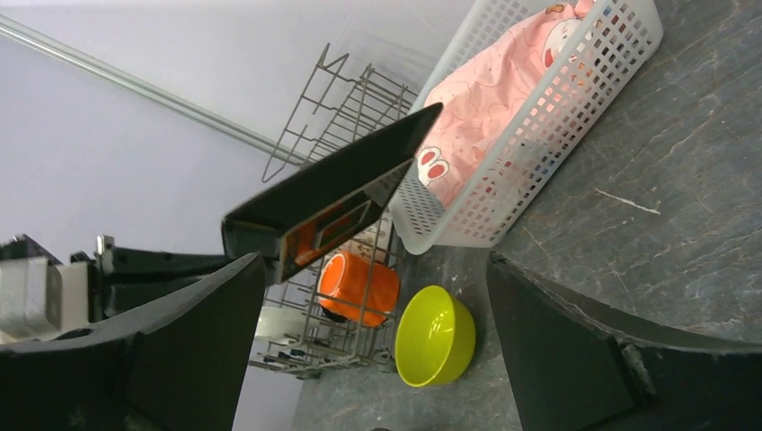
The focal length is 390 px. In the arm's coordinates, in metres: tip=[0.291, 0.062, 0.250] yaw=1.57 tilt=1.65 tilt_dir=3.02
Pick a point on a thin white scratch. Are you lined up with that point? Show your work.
Thin white scratch: pixel (654, 211)
Where the gripper would land if it went straight down: (711, 398)
Gap right in the picture ≈ 0.040 m (as if seen from straight overhead; perspective puts the point's pixel left of the landing spot)
Gap up in the picture ≈ 0.133 m
Picture right, in the arm's axes = (cos(yaw), sin(yaw)) = (cos(1.57), sin(1.57)) = (0.001, 1.000)
Picture up, in the arm's axes = (-sin(yaw), cos(yaw)) = (-1.000, 0.001)
Move = gap right × picture right + gap up × picture up = 0.040 × (0.001, 1.000) + 0.133 × (-1.000, 0.001) = (-0.133, 0.040) m
Goal = tip + move = (0.291, 0.062) + (-0.133, 0.040) = (0.158, 0.102) m
Distance to move = √((-0.133)² + 0.040²) = 0.139 m
Lined up (within 0.02 m)? 0.139 ≥ 0.02, so no
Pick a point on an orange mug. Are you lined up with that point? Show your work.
Orange mug: pixel (342, 283)
Where the gripper would land if it went straight down: (711, 398)
Gap right in the picture ≈ -0.275 m
Gap up in the picture ≈ 0.218 m
Picture right, in the arm's axes = (cos(yaw), sin(yaw)) = (cos(1.57), sin(1.57)) = (0.001, 1.000)
Picture up, in the arm's axes = (-sin(yaw), cos(yaw)) = (-1.000, 0.001)
Move = gap right × picture right + gap up × picture up = -0.275 × (0.001, 1.000) + 0.218 × (-1.000, 0.001) = (-0.218, -0.275) m
Goal = tip + move = (0.291, 0.062) + (-0.218, -0.275) = (0.073, -0.213) m
Distance to move = √((-0.218)² + (-0.275)²) = 0.351 m
Lined up (within 0.02 m)? 0.351 ≥ 0.02, so no
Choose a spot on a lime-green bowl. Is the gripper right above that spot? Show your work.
Lime-green bowl: pixel (435, 341)
Where the gripper would land if it went straight down: (711, 398)
Gap right in the picture ≈ -0.235 m
Gap up in the picture ≈ 0.149 m
Picture right, in the arm's axes = (cos(yaw), sin(yaw)) = (cos(1.57), sin(1.57)) = (0.001, 1.000)
Picture up, in the arm's axes = (-sin(yaw), cos(yaw)) = (-1.000, 0.001)
Move = gap right × picture right + gap up × picture up = -0.235 × (0.001, 1.000) + 0.149 × (-1.000, 0.001) = (-0.149, -0.235) m
Goal = tip + move = (0.291, 0.062) + (-0.149, -0.235) = (0.142, -0.173) m
Distance to move = √((-0.149)² + (-0.235)²) = 0.278 m
Lined up (within 0.02 m)? 0.278 ≥ 0.02, so no
